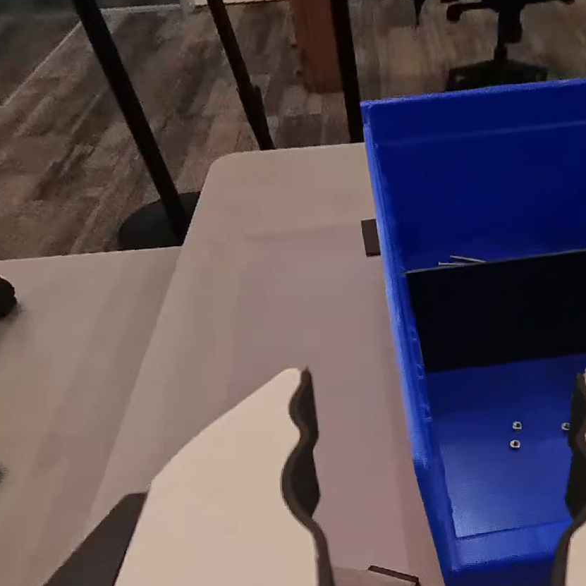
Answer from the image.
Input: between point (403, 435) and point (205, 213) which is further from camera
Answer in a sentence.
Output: Point (205, 213) is further.
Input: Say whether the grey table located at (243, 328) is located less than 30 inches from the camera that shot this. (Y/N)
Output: Y
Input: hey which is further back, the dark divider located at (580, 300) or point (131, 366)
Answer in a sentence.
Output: I'd go with point (131, 366).
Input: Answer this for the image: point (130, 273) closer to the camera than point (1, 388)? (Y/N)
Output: N
